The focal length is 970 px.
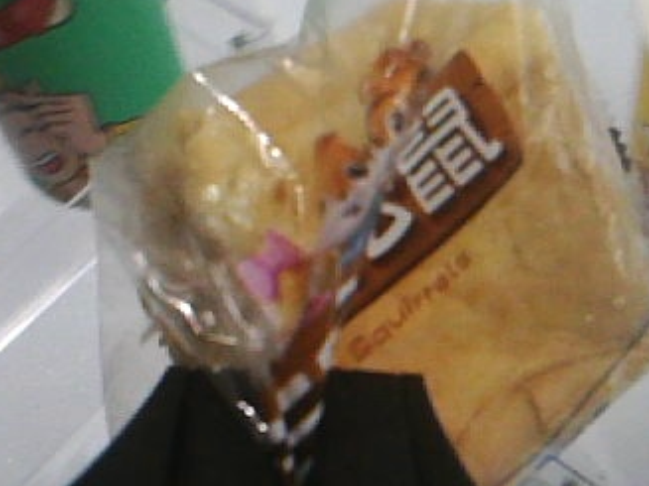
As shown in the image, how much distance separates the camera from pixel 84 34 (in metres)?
0.267

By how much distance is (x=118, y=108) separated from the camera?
0.292m

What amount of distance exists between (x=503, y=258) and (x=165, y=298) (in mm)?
51

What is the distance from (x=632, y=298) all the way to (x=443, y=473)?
0.071 meters

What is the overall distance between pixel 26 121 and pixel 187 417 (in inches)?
8.10

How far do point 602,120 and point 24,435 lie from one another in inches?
16.56

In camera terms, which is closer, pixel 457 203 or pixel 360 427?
pixel 360 427

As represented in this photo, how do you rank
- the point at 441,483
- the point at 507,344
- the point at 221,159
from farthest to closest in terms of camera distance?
the point at 507,344 > the point at 221,159 > the point at 441,483

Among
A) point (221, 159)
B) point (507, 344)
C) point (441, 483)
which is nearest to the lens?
point (441, 483)

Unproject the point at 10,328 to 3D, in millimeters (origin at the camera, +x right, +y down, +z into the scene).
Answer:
(-176, 48, 543)

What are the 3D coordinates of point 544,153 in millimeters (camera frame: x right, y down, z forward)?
(33, -13, 146)

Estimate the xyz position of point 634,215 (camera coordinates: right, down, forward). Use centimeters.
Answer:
(4.9, -0.4, 15.7)

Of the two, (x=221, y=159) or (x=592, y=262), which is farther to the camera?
(x=592, y=262)

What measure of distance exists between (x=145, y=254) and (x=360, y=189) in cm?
2.9

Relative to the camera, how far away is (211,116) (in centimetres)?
13.1

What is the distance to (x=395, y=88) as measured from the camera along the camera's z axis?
0.137m

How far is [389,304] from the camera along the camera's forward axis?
13.9 cm

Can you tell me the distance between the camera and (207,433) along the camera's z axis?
0.104m

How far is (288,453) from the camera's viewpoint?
10.7cm

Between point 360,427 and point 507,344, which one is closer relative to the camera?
point 360,427

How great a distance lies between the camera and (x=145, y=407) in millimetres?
107

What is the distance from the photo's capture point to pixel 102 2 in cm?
26.4

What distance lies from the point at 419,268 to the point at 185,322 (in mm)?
37
